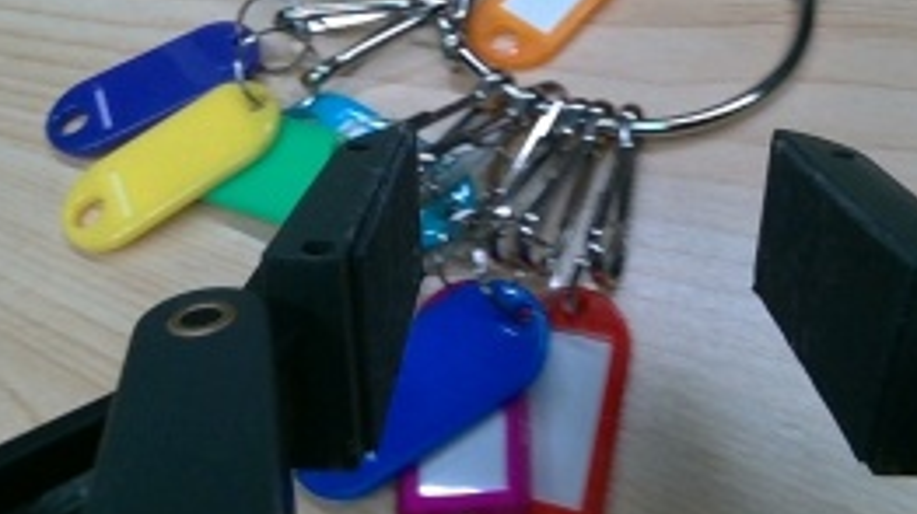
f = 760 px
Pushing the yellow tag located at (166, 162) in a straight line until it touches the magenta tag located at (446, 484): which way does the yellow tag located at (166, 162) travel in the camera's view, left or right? right
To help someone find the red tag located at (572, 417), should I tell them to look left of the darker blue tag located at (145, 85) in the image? no
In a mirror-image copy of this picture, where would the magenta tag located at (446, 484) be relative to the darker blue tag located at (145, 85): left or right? left
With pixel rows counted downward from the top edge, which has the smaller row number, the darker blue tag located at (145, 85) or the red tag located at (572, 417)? the darker blue tag
